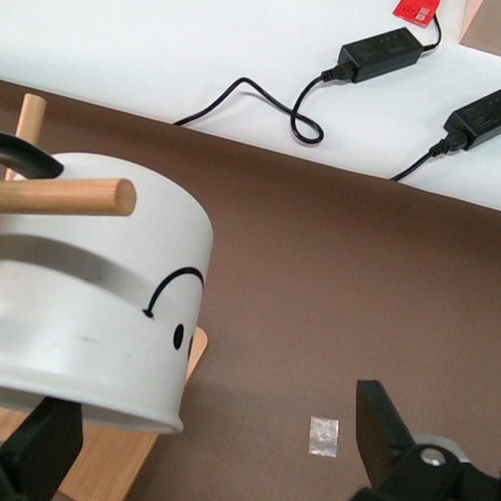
Which way must the camera pan, left or right, for the mug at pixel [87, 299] to leave the frame without ever passing the middle?
Answer:
Right
Would turning the camera left swing it toward or away from the mug?
Answer:
Toward
